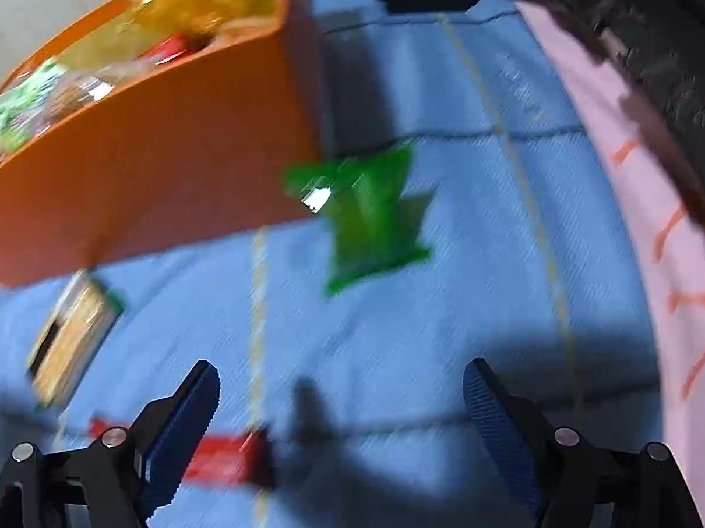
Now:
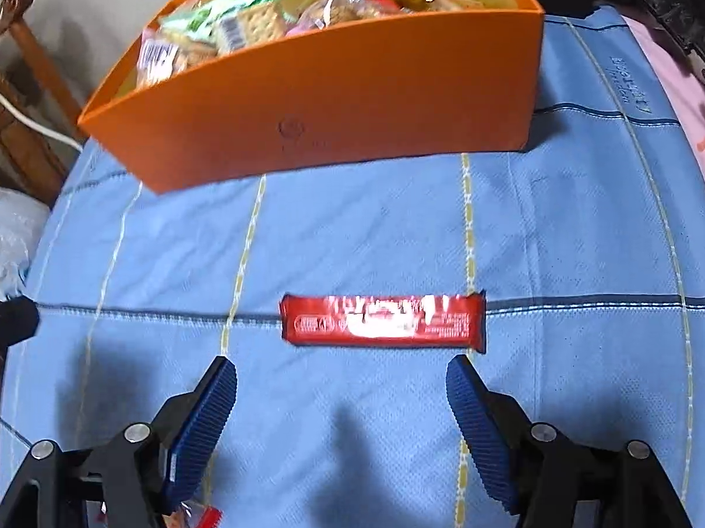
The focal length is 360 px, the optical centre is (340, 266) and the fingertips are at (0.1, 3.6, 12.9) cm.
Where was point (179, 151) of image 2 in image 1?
[14, 249]
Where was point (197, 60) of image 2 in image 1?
[3, 156]
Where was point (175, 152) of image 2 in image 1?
[10, 250]
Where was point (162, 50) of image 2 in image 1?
out of view
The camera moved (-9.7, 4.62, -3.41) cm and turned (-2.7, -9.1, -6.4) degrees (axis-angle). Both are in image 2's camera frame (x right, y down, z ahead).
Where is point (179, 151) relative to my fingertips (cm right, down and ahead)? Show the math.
Same point in image 1: (14, 249)
Lens distortion: too large to triangulate
Depth ~ 25.3 cm
Right of the camera ~ -12.8 cm
Down from the camera ~ -9.0 cm
Offset = (right, down, depth) - fingertips = (-12.8, -9.0, 25.3) - (0.1, 3.6, 12.9) = (-12.9, -12.6, 12.4) cm
If I closed now, would that point be between the fingertips? no
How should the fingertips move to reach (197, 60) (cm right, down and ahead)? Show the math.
Same point in image 1: (3, 156)
Lens distortion: too large to triangulate
Depth ~ 21.0 cm
Right of the camera ~ -10.2 cm
Down from the camera ~ -14.6 cm
Offset = (right, down, depth) - fingertips = (-10.2, -14.6, 21.0) - (0.1, 3.6, 12.9) = (-10.3, -18.2, 8.1) cm
If I closed now, would that point be between the fingertips? no
